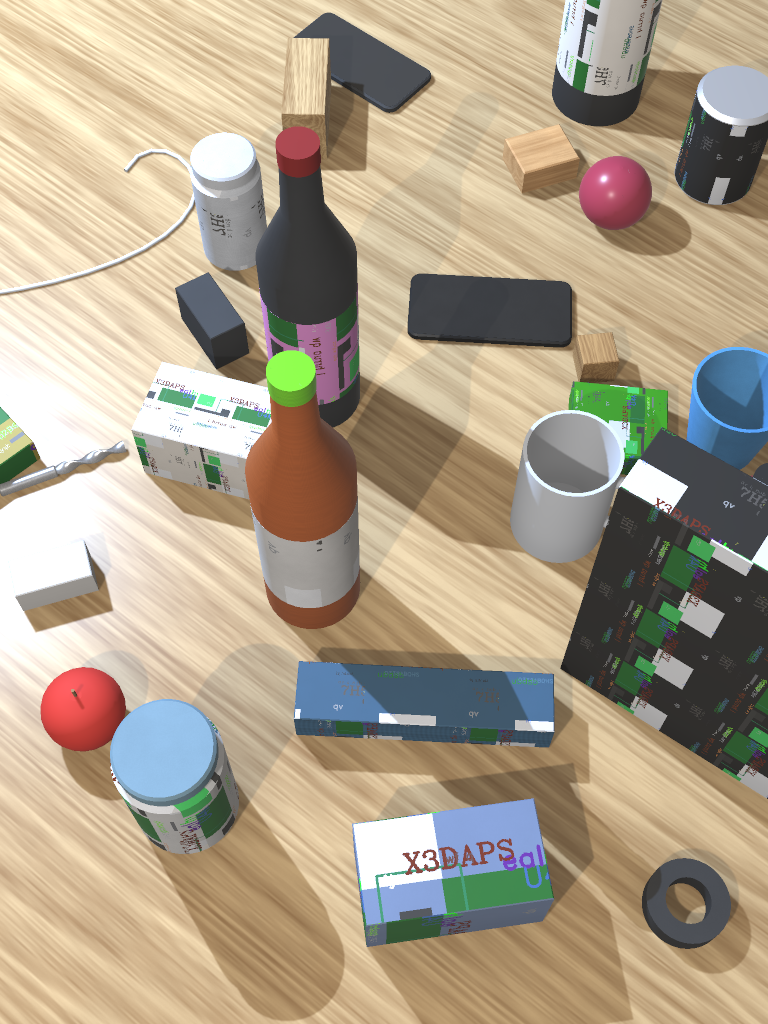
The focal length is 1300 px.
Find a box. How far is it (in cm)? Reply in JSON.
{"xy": [200, 428], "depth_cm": 103.9}
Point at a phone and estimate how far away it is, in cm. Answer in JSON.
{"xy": [368, 64], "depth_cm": 132.0}
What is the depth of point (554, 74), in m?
1.295
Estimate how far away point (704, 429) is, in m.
1.050
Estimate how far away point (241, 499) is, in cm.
108.7
